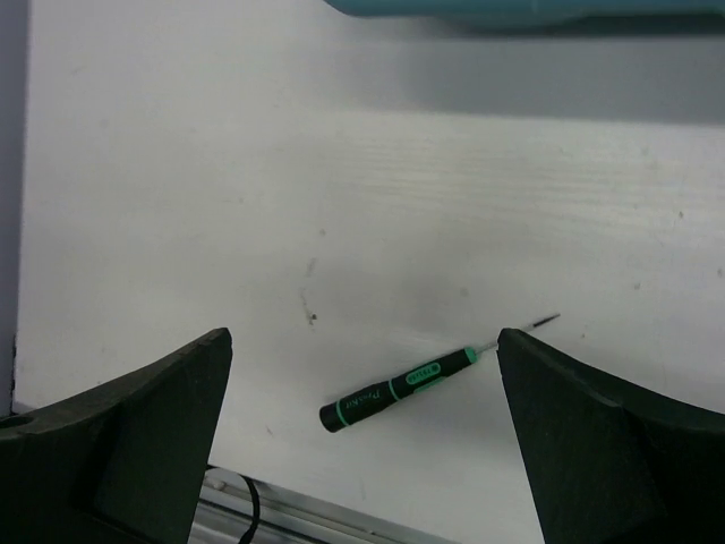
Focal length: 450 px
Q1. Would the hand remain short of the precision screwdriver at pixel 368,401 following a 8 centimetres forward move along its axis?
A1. no

